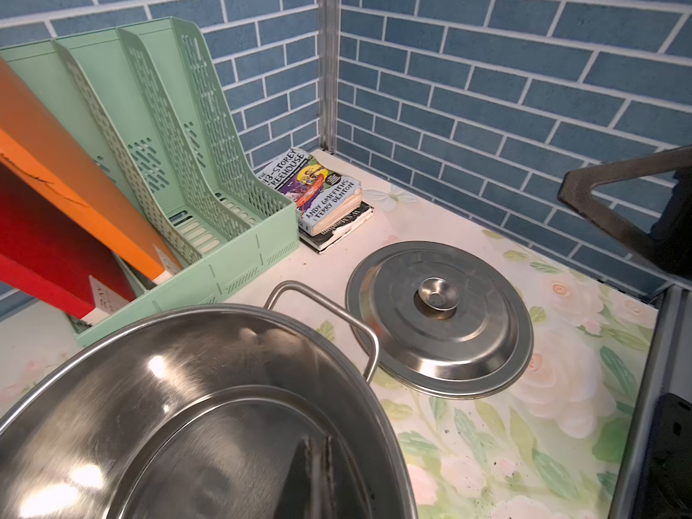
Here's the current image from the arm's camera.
farther item, the lid at pixel [478, 323] vs the spot at pixel [239, 124] - The spot at pixel [239, 124].
farther target (the spot at pixel [505, 149], the spot at pixel [639, 433]) - The spot at pixel [505, 149].
closest to lens, the spot at pixel [535, 420] or the spot at pixel [129, 123] - The spot at pixel [535, 420].
more distant of the spot at pixel [364, 220] / the spot at pixel [479, 338] - The spot at pixel [364, 220].
distance between the lid at pixel [478, 323] and the spot at pixel [479, 338] - 2.0 cm.
